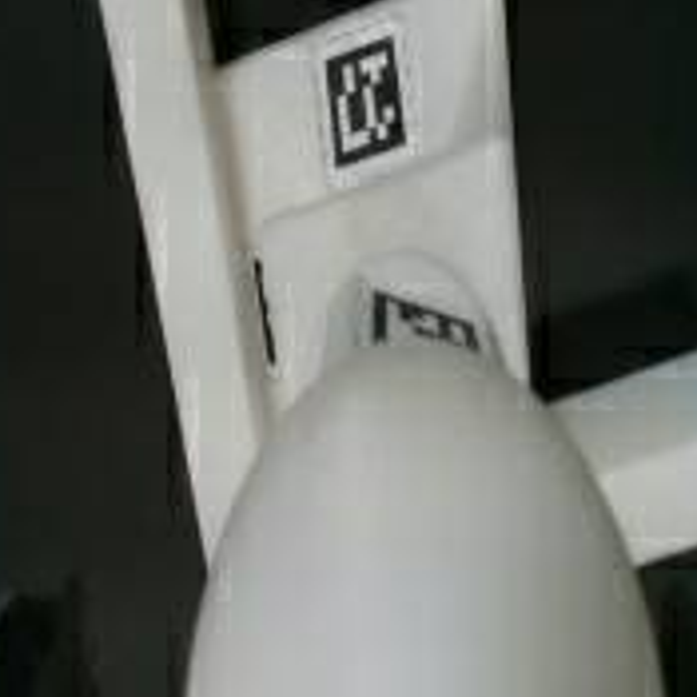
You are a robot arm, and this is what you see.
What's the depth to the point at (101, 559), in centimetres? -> Maybe 22.4 cm.
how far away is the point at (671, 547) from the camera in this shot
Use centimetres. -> 19.7 cm or so.
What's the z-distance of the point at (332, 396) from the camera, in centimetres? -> 8.5 cm or so.
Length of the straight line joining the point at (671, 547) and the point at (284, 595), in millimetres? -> Looks like 161 mm.
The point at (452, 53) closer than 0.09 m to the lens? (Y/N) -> N
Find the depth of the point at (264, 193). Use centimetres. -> It's 18.3 cm away.
